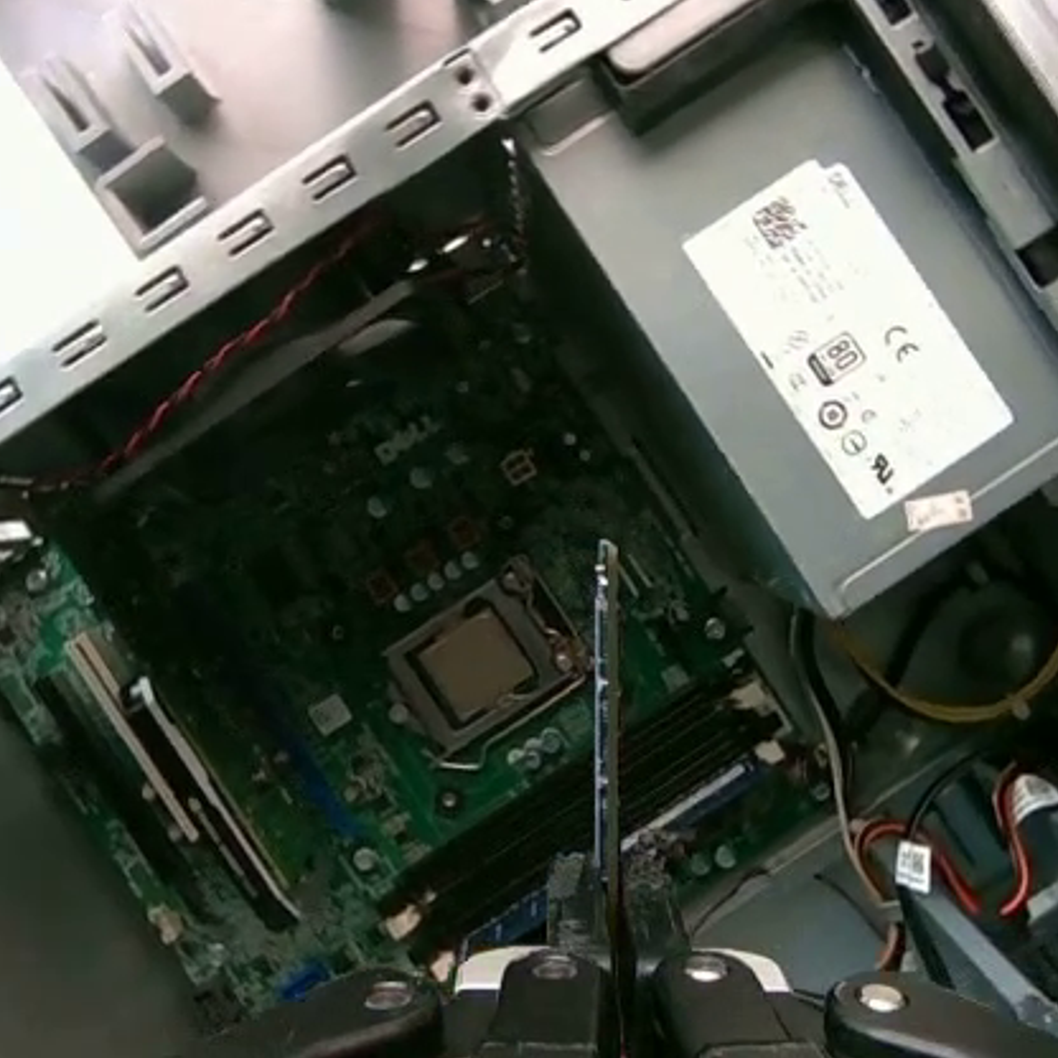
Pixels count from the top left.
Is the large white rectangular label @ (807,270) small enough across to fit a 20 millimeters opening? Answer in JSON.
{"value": false}
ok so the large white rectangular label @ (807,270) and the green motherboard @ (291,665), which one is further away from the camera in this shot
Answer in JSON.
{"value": "green motherboard"}
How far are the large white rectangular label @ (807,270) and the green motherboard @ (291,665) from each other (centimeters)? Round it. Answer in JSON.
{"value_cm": 24}
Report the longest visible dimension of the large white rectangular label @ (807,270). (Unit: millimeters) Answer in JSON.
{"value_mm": 77}
